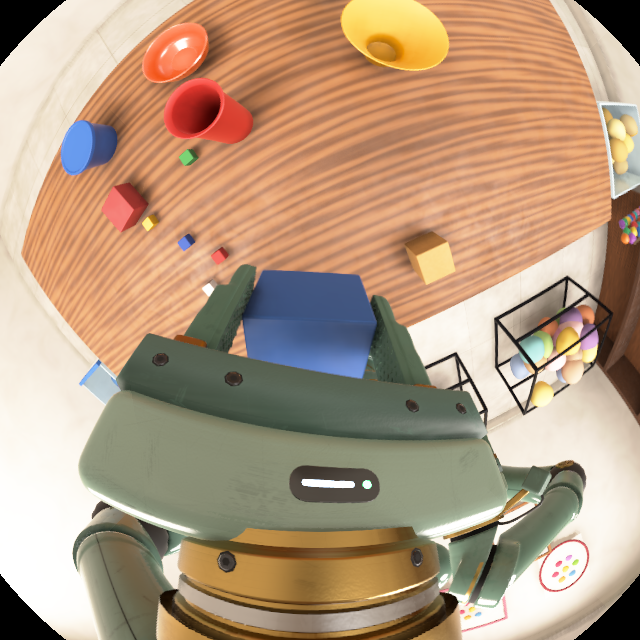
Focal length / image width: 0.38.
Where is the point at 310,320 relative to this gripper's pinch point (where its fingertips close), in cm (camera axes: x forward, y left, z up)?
(-2.9, 0.0, -1.7)

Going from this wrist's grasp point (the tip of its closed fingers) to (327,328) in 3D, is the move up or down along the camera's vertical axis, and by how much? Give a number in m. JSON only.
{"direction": "down", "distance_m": 0.021}

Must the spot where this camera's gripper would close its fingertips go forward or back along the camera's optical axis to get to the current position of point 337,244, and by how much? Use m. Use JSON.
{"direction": "forward", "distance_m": 0.267}

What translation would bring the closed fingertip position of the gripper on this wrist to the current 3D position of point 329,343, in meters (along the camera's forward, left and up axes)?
(-0.021, -0.010, -0.029)

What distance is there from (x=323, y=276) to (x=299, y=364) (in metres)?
0.062

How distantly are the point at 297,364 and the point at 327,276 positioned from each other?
0.063 meters

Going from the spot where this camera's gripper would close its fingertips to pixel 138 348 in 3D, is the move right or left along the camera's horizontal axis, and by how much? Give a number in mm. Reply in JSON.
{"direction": "left", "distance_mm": 45}

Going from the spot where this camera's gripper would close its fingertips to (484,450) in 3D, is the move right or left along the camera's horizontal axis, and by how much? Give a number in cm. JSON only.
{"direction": "right", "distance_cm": 5.4}

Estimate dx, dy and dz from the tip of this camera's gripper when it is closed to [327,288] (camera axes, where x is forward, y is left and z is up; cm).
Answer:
(-0.2, -0.9, 0.3)

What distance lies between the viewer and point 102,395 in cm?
136.5

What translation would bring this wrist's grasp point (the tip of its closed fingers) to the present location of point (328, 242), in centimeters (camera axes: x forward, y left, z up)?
(26.5, -1.9, 11.9)

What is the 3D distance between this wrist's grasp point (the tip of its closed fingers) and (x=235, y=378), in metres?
0.100

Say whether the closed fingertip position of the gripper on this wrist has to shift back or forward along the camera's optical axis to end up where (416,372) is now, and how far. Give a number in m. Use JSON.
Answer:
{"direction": "back", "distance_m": 0.053}

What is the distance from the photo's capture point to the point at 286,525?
0.033 m

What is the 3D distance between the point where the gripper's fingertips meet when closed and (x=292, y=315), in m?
0.033

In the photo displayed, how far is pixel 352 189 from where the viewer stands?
36.3 centimetres

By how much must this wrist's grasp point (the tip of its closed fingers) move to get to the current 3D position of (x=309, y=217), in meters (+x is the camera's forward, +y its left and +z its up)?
(0.238, 0.013, 0.156)

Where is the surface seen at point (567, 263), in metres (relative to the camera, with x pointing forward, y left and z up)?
(1.190, -1.934, 0.442)

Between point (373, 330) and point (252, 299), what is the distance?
0.224 feet

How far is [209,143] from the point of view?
305mm
